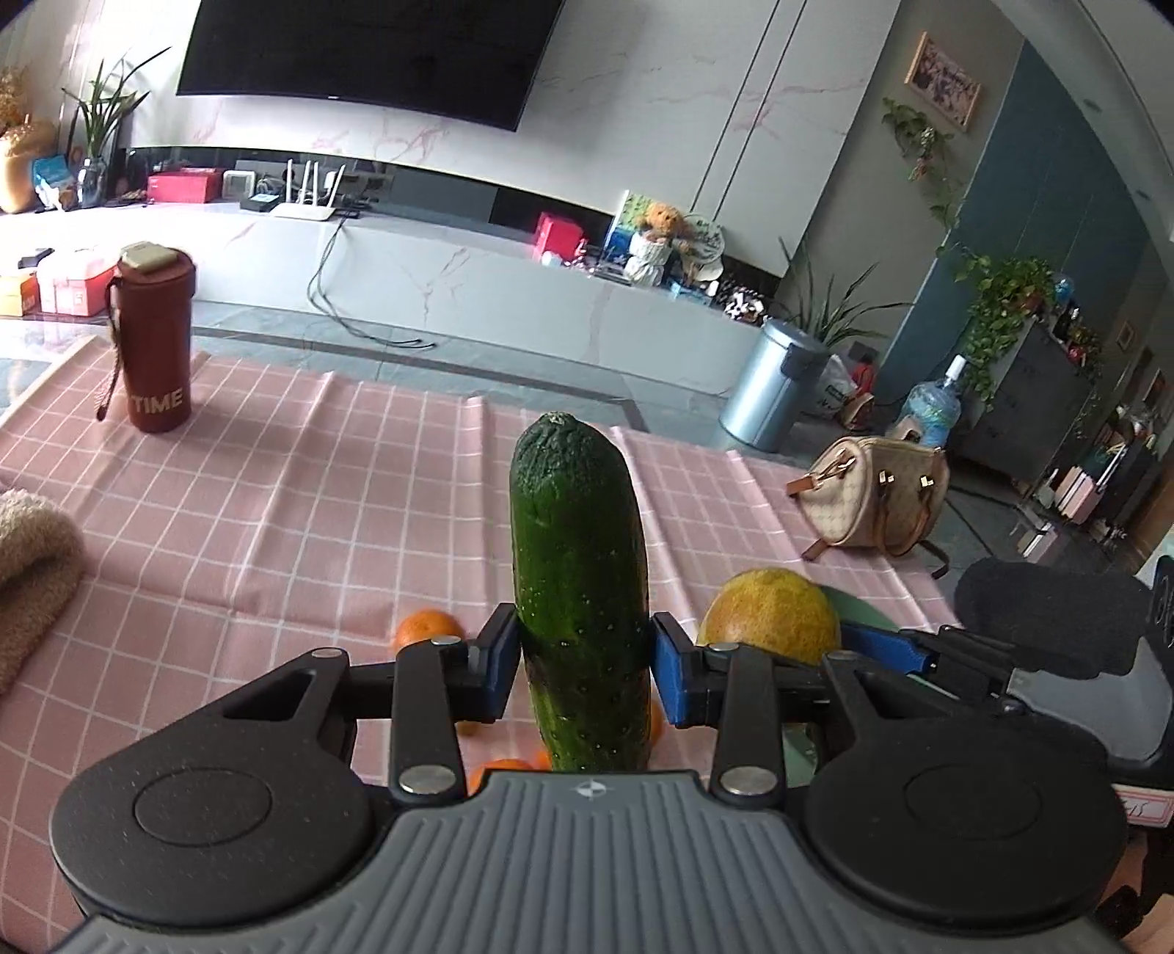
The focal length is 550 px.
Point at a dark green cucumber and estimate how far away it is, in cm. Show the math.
Position in the image: (579, 587)
Endpoints: (514, 596), (648, 589)
Size in pixels = √((648 − 514)² + (596 − 589)²) = 134 px
True size ≈ 3.3 cm
Distance = focal length × true size ÷ size in pixels = 550 × 3.3 ÷ 134 = 13.5 cm
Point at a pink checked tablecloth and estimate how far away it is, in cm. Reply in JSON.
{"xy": [308, 500], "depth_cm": 40.1}
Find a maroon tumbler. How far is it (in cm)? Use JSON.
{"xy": [155, 344], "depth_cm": 34.1}
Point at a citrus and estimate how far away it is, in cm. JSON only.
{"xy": [771, 616], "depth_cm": 18.8}
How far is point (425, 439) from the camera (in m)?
0.518
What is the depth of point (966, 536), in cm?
193.7
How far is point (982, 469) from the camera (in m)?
2.760
